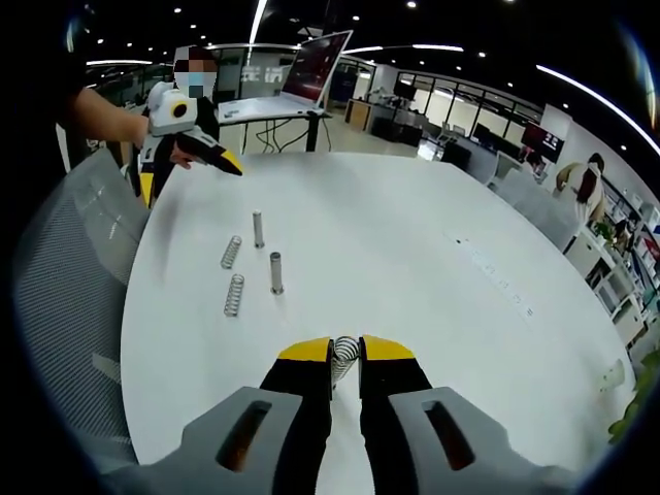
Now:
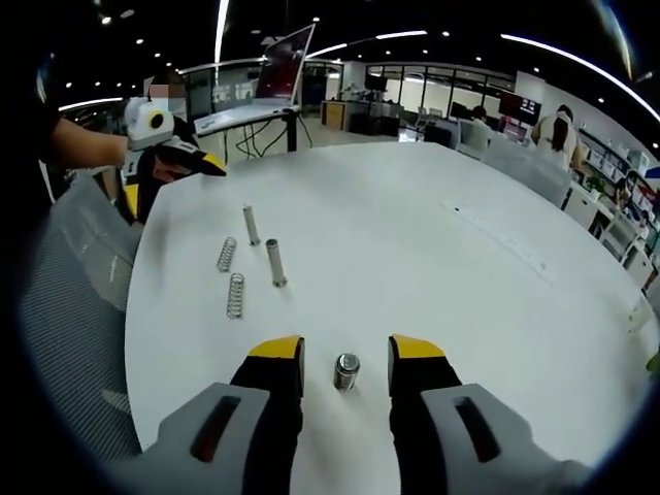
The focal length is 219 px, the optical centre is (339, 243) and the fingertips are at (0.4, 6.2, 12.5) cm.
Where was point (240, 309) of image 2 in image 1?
[237, 308]
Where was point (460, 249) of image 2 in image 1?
[452, 283]
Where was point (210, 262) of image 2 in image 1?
[215, 257]
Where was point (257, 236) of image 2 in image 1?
[262, 240]
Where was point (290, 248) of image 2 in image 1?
[292, 252]
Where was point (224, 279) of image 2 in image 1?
[225, 277]
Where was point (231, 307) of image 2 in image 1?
[229, 306]
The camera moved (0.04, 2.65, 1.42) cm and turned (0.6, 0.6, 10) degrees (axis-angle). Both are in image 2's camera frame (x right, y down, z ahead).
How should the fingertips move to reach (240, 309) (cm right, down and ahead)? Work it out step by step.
In image 1: (237, 308)
Lens distortion: too large to triangulate
Estimated depth: about 20.0 cm
Right of the camera: about -10.1 cm
Down from the camera: about 6.7 cm
Offset = (right, down, depth) - fingertips = (-10.1, 6.7, 20.0) - (0.4, 6.2, 12.5) = (-10.5, 0.5, 7.5) cm
Between the fingers? no
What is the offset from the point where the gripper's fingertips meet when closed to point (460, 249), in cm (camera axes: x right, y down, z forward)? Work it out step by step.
In image 1: (452, 283)
Lens distortion: too large to triangulate
Estimated depth: about 29.8 cm
Right of the camera: about 18.5 cm
Down from the camera: about 0.8 cm
Offset = (right, down, depth) - fingertips = (18.5, 0.8, 29.8) - (0.4, 6.2, 12.5) = (18.1, -5.4, 17.3) cm
Between the fingers? no
